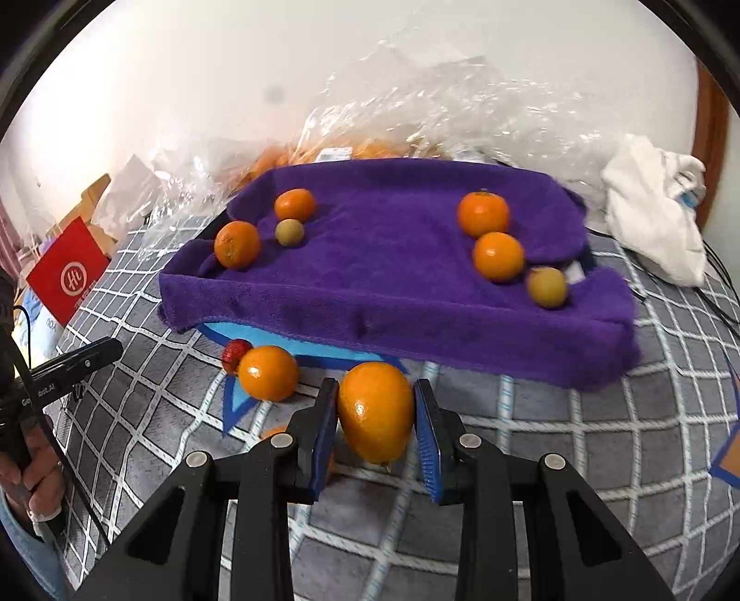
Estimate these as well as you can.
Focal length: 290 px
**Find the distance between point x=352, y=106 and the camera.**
33.0 cm

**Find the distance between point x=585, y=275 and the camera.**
15.6 cm

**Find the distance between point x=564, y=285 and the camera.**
14.5 cm

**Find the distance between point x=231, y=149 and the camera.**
34.4 cm

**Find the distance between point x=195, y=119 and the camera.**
40.0 cm

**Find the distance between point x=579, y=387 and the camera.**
12.6 cm

